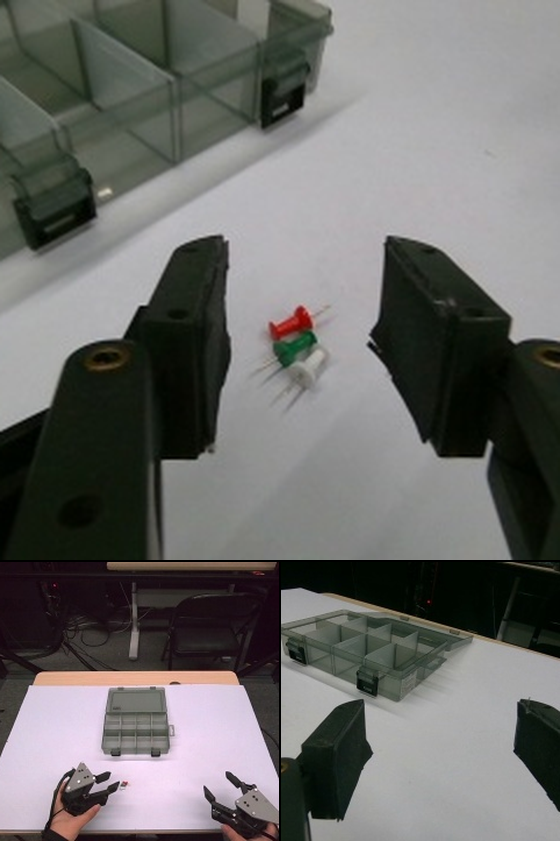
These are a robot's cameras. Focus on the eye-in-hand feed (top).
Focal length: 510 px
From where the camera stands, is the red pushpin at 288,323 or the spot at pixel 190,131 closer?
The red pushpin at 288,323

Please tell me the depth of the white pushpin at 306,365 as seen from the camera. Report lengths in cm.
Approx. 16.3 cm

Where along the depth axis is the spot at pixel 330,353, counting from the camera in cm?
Approx. 17.0 cm

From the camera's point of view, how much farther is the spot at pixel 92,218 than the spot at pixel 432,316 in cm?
Approx. 10.8 cm

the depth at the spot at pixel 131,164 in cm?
Approx. 19.8 cm

